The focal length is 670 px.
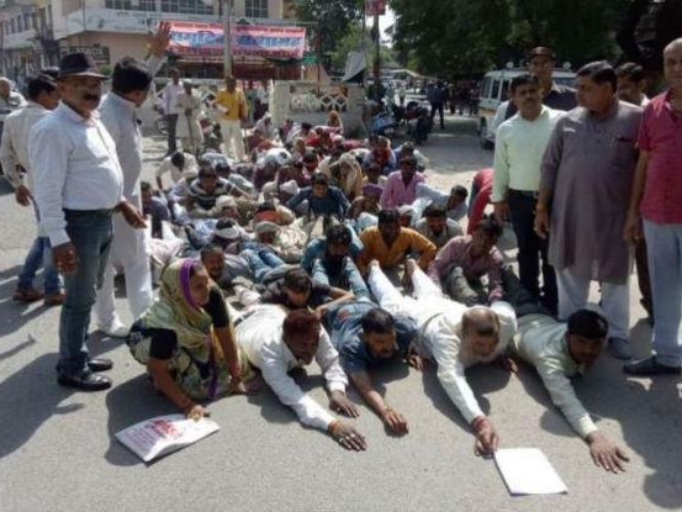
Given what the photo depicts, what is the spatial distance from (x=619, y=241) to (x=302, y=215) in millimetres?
4346

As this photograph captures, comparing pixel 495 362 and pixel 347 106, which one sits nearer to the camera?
pixel 495 362

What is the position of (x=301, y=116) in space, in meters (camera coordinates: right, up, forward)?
(-1.04, 3.66, 17.45)

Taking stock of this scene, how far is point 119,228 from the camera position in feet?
14.3

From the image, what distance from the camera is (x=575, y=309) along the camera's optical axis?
14.5 ft

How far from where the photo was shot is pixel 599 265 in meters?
4.19

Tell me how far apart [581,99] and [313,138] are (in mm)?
7829

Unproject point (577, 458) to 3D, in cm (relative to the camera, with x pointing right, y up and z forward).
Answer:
(112, -96, 316)

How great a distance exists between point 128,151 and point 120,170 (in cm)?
54

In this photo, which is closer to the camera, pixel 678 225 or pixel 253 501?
pixel 253 501

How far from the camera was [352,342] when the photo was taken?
13.0 feet

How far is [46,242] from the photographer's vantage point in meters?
5.14

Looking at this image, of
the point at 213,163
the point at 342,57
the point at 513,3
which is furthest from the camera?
the point at 342,57

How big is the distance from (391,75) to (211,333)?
166 feet

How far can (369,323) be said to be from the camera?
3.83 metres

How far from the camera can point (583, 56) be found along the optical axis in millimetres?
18178

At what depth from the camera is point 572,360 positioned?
379 centimetres

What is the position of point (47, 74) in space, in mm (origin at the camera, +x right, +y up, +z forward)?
(-2393, 1478, 5420)

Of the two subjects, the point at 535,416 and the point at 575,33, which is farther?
the point at 575,33

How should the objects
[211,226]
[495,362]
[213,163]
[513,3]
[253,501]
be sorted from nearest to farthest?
[253,501] → [495,362] → [211,226] → [213,163] → [513,3]

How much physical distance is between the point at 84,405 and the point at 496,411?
7.37 feet

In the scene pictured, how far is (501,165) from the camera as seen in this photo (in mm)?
4860

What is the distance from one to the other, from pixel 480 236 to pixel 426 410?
204 centimetres
